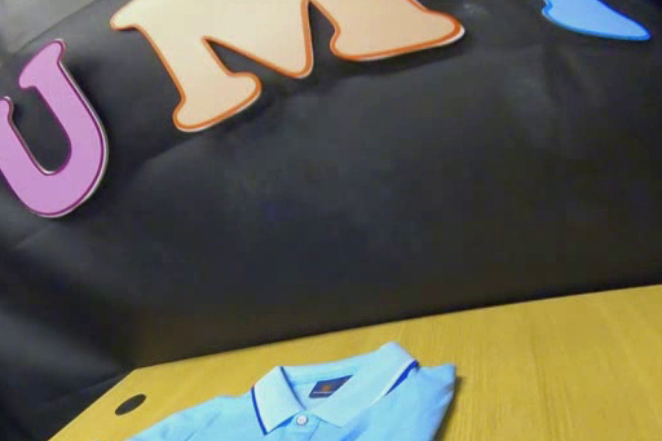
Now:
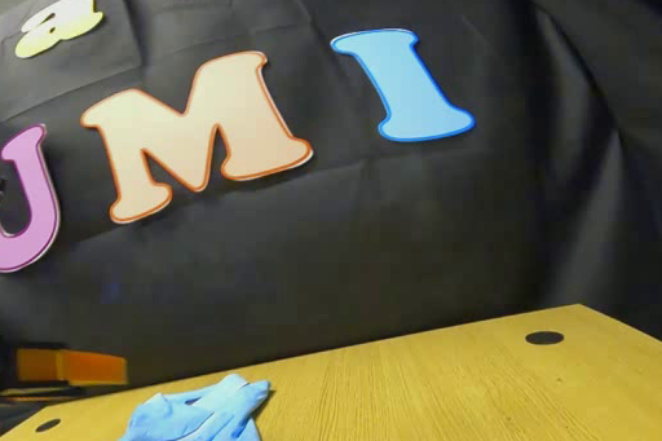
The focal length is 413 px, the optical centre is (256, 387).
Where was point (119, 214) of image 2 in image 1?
[187, 120]
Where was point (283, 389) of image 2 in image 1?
[472, 378]
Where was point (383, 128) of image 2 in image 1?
[548, 14]
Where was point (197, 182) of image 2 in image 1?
[297, 67]
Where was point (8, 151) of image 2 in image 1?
[26, 78]
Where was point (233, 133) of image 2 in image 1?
[335, 6]
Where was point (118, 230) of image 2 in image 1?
[191, 142]
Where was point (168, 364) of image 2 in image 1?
[293, 314]
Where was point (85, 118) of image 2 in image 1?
[116, 20]
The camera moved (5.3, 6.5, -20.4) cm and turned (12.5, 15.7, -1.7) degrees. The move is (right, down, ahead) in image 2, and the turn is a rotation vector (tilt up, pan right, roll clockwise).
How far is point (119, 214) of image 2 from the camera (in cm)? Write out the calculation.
In image 1: (187, 120)
Lens distortion: too large to triangulate
Depth ≈ 63.1 cm
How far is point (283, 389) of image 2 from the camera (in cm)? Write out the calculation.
In image 1: (472, 378)
Lens distortion: too large to triangulate
Depth ≈ 55.0 cm
